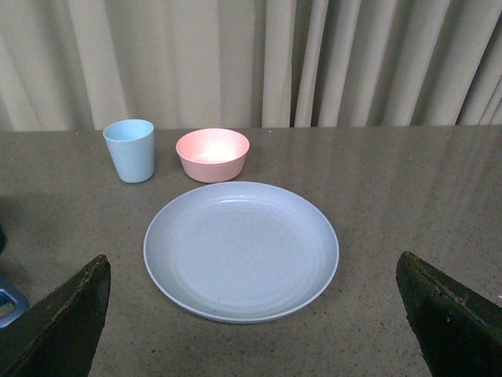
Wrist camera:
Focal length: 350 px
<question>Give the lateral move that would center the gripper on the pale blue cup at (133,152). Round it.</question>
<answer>Best guess: 14 centimeters left.</answer>
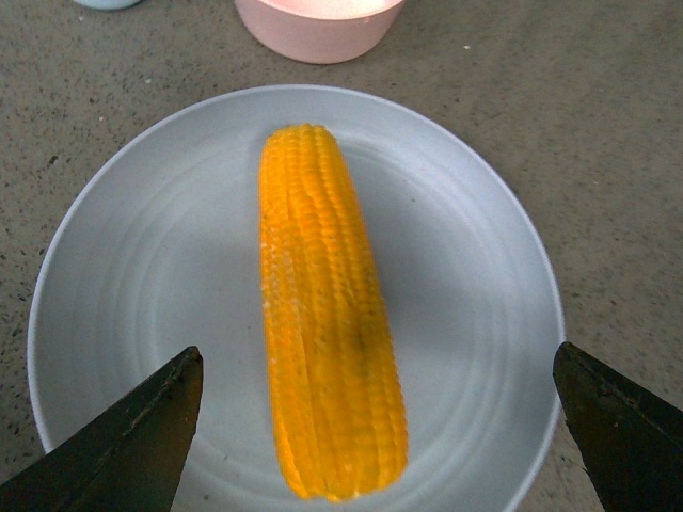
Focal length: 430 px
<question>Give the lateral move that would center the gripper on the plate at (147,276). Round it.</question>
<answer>Best guess: 9 centimeters left.</answer>
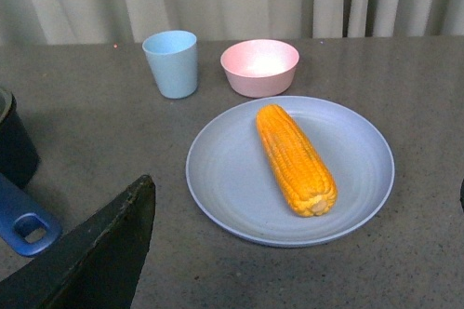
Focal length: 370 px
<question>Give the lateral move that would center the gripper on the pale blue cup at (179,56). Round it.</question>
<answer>Best guess: 14 centimeters left.</answer>
